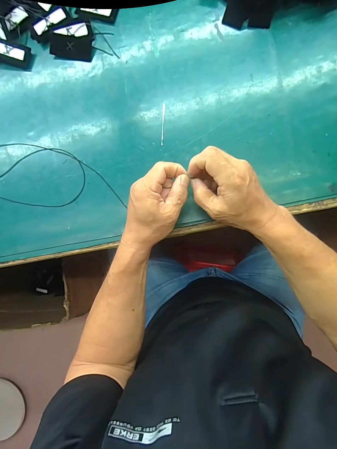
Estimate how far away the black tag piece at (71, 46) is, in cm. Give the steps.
Endpoints: (49, 45), (93, 50)
Real size ≈ 7.5 cm
Size in the image = sqrt((93 - 49)^2 + (50 - 45)^2) = 44 px
Focal length ≈ 230 px
Depth = focal length * real size / size in the image = 230 * 7.5 / 44 = 39.2 cm
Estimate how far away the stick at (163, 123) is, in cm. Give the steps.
Endpoints: (164, 101), (161, 146)
Real size ≈ 7.2 cm
Size in the image = sqrt((164 - 161)^2 + (146 - 101)^2) = 45 px
Depth = focal length * real size / size in the image = 230 * 7.2 / 45 = 36.8 cm
